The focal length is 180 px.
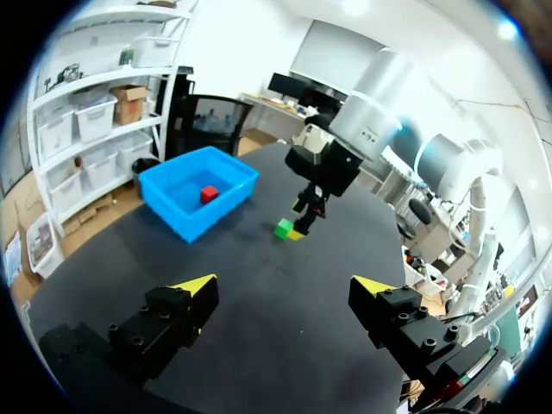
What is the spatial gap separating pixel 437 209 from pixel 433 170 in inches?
78.24

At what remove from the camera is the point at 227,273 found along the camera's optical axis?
0.928 feet

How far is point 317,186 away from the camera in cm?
29.6

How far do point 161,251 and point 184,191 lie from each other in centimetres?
16.9

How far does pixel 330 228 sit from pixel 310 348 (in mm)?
331

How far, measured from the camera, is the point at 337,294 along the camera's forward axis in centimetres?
33.2

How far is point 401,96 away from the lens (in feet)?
0.579

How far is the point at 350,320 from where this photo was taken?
0.957 feet

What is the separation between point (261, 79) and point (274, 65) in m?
0.405

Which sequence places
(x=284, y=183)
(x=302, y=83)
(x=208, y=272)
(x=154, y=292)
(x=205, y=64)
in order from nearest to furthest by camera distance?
(x=154, y=292)
(x=208, y=272)
(x=284, y=183)
(x=205, y=64)
(x=302, y=83)

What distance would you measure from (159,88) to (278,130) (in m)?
2.266

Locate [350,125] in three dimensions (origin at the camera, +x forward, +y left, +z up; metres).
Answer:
(0.226, -0.095, 0.122)

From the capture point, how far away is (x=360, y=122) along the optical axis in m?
0.216

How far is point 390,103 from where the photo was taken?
0.615 ft

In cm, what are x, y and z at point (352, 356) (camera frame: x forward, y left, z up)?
(22.9, -12.2, -25.8)

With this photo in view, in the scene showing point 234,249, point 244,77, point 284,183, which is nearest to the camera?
point 234,249

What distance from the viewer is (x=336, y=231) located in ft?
1.622

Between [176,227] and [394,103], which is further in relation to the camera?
[176,227]

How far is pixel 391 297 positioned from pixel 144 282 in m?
0.304

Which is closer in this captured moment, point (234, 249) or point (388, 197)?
point (234, 249)

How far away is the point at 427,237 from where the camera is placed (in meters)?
1.470

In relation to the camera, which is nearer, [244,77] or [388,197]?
[244,77]

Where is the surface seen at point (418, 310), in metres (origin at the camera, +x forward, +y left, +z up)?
(0.056, -0.061, -0.045)
